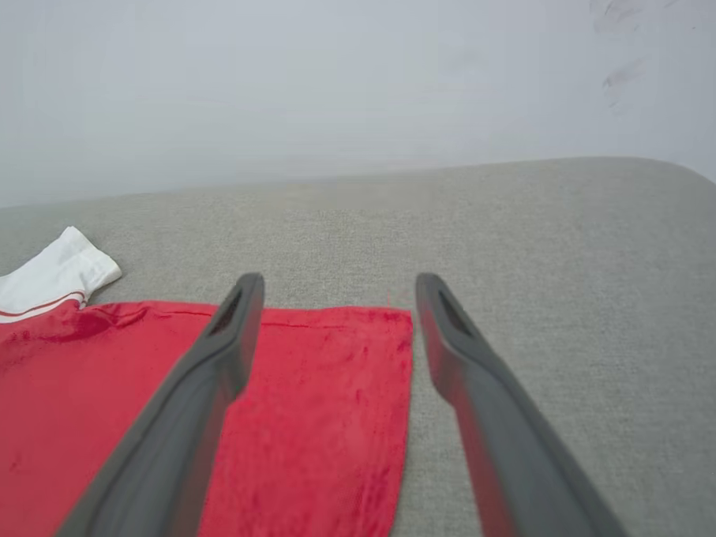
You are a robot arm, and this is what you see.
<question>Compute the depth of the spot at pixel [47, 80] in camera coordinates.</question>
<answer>57.0 centimetres</answer>
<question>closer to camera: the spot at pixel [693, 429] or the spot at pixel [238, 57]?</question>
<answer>the spot at pixel [693, 429]</answer>
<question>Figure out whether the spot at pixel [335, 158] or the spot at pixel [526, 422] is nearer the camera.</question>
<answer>the spot at pixel [526, 422]</answer>
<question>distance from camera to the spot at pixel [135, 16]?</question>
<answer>50.7 centimetres</answer>
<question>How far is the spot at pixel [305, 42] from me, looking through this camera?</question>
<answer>52.2 centimetres</answer>
